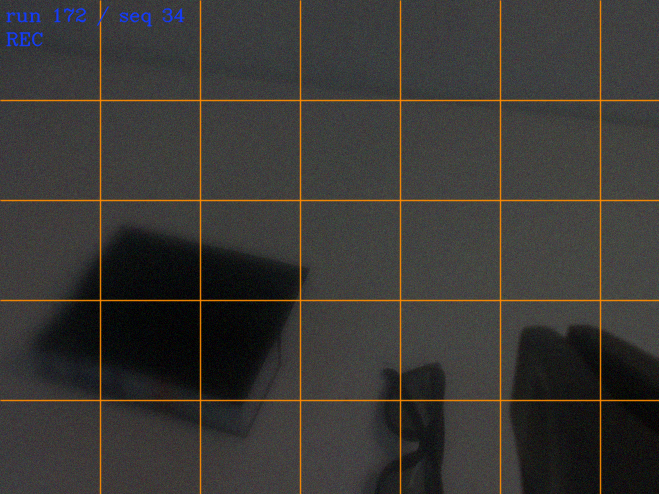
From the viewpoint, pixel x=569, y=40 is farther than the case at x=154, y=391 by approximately 10.3 inches.
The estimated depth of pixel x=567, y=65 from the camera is 28.0 inches.
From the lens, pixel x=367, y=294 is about 21.0 inches away.
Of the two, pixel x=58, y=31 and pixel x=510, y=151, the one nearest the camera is pixel x=510, y=151.
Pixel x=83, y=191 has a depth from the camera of 25.3 inches.
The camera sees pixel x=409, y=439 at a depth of 16.8 inches.
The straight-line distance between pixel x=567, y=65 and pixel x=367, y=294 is 15.3 inches.
